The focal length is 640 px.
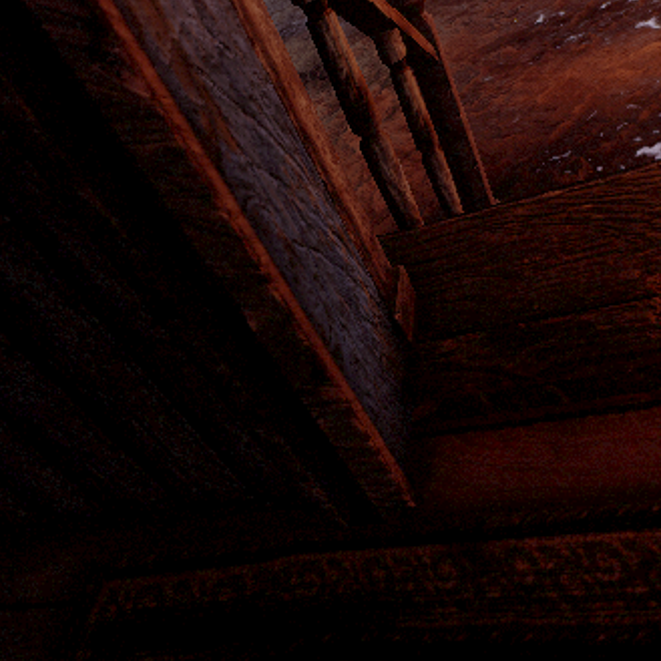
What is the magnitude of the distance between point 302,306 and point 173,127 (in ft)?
0.90

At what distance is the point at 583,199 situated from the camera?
3.89 feet

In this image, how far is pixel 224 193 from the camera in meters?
0.62

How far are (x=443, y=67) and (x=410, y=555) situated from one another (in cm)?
179

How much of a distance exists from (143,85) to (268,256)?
0.21 metres

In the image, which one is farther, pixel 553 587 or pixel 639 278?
pixel 639 278

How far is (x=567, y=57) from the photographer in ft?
12.5

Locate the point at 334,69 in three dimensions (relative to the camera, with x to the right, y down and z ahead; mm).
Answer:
(8, -522, 1249)

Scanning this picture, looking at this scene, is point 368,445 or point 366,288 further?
point 366,288

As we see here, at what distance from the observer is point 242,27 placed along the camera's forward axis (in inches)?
29.9

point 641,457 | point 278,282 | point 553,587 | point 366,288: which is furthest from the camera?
point 366,288

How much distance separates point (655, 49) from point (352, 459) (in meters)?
3.57

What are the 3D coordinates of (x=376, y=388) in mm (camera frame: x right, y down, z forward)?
(67, 82, 934)

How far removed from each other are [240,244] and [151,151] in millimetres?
124

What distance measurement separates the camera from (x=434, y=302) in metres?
1.16

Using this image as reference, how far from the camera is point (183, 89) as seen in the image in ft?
2.01

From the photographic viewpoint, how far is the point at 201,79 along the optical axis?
2.13 feet

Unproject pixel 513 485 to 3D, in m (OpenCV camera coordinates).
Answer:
(0.25, 0.21, 0.89)

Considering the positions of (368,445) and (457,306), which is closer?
(368,445)

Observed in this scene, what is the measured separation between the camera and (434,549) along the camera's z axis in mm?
860

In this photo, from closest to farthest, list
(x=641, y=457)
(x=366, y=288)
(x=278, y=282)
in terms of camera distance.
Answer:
(x=278, y=282) → (x=641, y=457) → (x=366, y=288)

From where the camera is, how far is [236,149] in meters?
0.69

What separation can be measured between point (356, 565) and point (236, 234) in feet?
1.67
